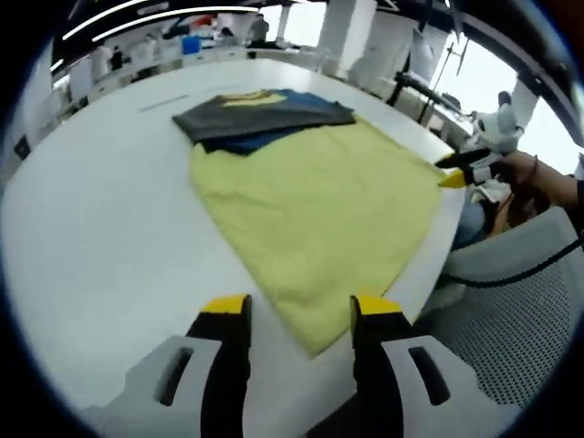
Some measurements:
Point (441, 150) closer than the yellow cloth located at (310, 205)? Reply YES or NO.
NO.
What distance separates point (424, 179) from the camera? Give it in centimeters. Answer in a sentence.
Point (424, 179) is at a depth of 27.5 centimeters.
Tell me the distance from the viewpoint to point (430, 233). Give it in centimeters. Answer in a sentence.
Along the camera's viewing axis, point (430, 233) is 19.9 centimeters out.
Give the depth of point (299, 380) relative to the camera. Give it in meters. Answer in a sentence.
Point (299, 380) lies at roughly 0.093 meters from the camera.
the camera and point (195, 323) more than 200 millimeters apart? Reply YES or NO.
NO.
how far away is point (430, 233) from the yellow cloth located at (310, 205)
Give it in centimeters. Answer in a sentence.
A straight line from the yellow cloth located at (310, 205) to point (430, 233) would be 15.3 centimeters long.
